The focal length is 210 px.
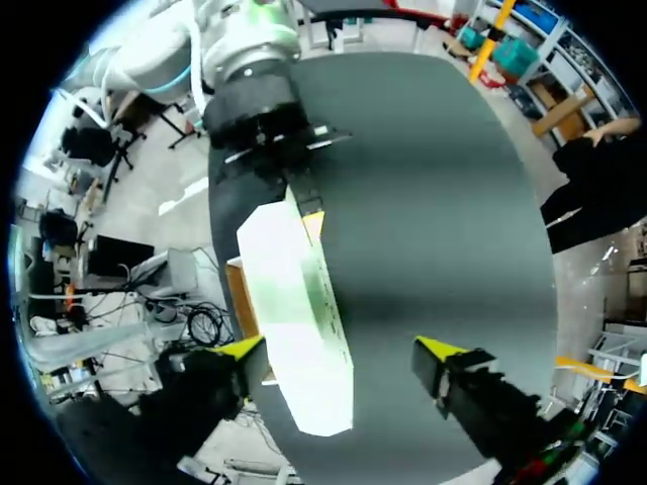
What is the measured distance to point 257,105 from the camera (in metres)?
0.098

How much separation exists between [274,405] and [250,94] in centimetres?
43.7

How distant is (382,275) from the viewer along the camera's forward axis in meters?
0.323

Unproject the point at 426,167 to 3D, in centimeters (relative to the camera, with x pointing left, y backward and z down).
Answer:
(-16.1, -33.6, -16.6)

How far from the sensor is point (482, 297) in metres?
0.310

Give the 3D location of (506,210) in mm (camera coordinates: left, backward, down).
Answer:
(-343, -320, -97)

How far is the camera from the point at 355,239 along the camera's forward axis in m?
0.330

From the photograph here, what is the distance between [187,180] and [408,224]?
158.5 centimetres

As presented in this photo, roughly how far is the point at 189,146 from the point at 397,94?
1.698m

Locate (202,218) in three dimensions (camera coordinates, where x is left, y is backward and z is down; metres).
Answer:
(0.861, -1.141, -0.254)

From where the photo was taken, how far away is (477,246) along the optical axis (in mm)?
318

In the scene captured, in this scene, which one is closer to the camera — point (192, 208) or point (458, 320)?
point (458, 320)

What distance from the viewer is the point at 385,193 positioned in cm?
33.5

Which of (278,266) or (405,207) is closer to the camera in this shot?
(278,266)

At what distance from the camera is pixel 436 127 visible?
34.4cm

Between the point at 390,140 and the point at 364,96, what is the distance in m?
0.139

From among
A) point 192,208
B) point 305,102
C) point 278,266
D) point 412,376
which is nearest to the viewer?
point 278,266

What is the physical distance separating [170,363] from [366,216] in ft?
3.875

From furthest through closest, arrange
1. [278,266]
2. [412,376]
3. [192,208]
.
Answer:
[192,208]
[412,376]
[278,266]

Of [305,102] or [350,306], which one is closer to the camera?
[350,306]

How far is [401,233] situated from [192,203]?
55.72 inches

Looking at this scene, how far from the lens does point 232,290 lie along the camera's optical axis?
296 millimetres

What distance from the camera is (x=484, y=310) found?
307 millimetres
